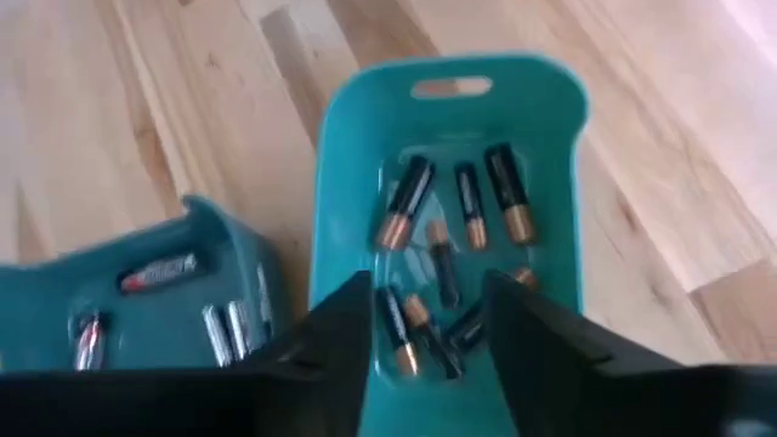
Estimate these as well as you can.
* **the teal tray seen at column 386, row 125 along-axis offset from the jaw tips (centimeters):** 10
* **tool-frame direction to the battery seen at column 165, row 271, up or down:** down
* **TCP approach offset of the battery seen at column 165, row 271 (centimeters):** 9
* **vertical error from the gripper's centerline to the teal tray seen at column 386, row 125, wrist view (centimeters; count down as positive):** -3
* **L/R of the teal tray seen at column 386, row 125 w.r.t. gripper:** left
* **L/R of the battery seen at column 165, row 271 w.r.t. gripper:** left
